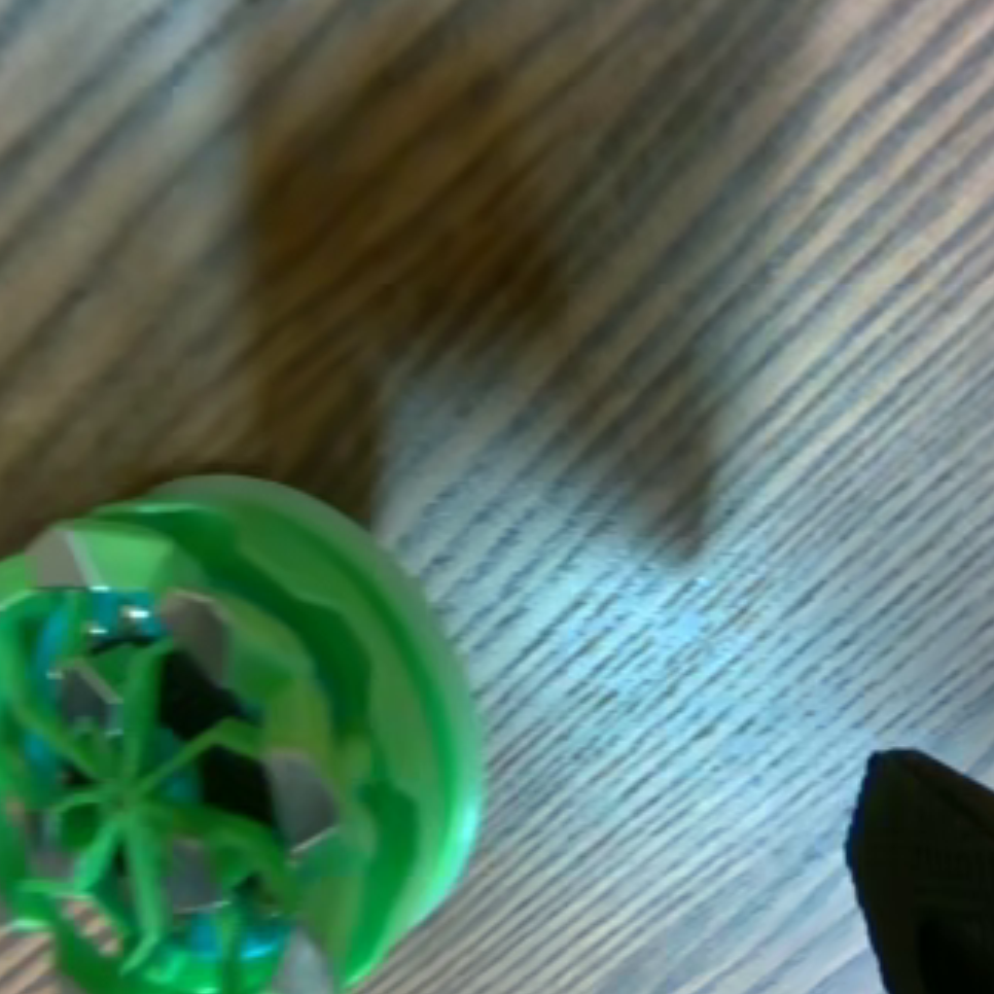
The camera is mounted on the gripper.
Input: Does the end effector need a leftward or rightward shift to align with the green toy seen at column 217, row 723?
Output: Left.
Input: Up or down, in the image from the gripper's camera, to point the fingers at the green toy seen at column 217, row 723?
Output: Up.
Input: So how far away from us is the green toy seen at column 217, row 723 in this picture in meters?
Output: Approximately 0.085 m.
